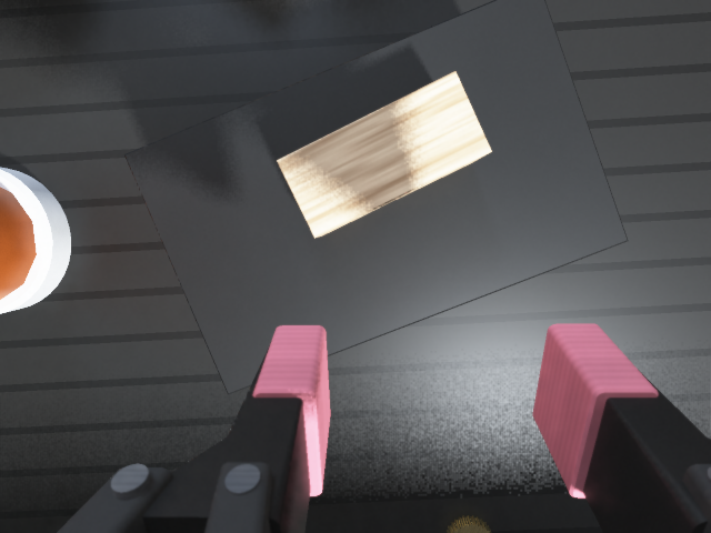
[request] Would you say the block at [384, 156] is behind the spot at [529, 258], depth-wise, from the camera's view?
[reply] No
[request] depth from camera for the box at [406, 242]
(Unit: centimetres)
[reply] 19.4
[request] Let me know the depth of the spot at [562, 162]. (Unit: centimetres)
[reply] 19.0
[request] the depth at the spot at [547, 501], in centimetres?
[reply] 29.2
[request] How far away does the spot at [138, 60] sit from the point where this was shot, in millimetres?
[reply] 270
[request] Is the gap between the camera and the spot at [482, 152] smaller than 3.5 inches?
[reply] No
